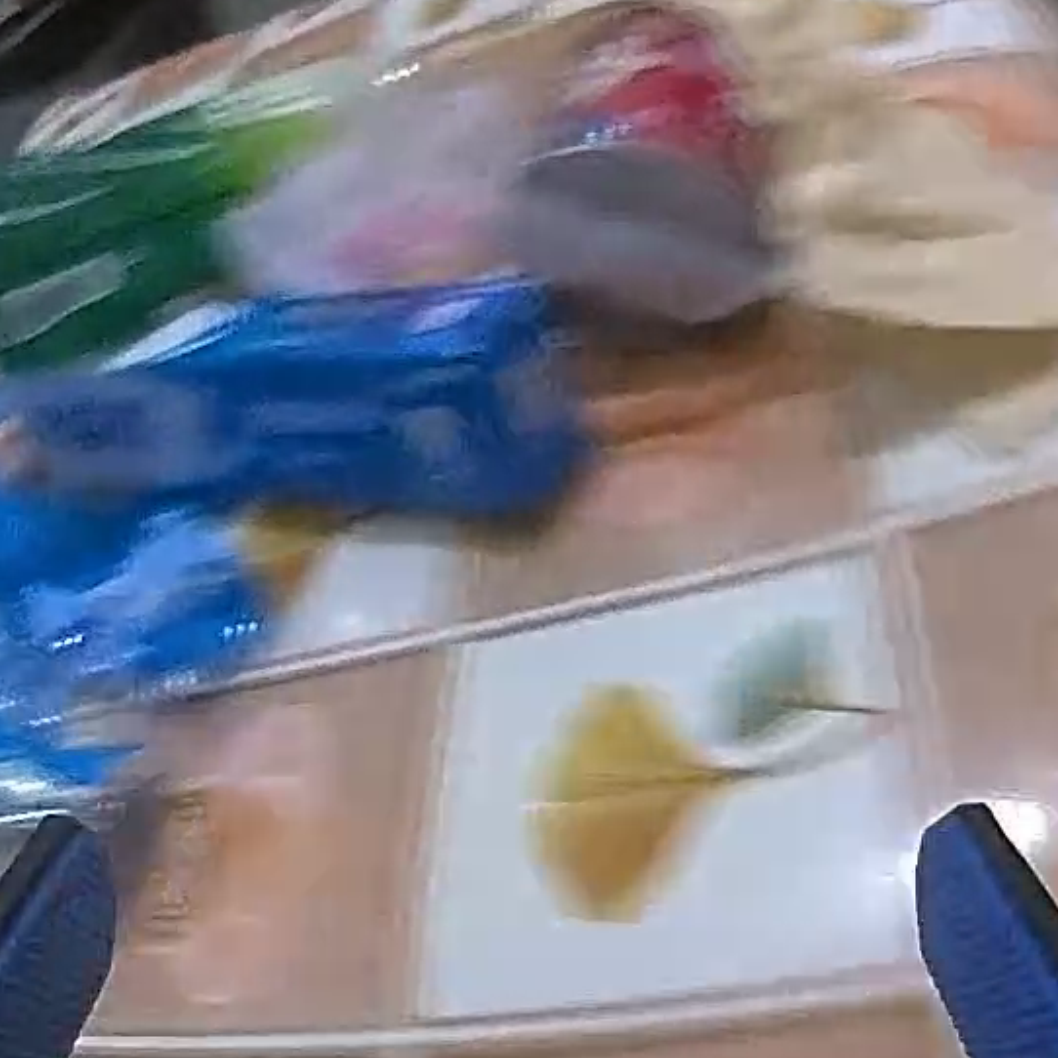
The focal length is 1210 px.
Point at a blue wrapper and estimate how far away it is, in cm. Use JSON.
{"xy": [395, 399], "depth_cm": 28.6}
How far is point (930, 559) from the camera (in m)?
0.234
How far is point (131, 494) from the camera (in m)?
0.351
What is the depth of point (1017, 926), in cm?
9.2
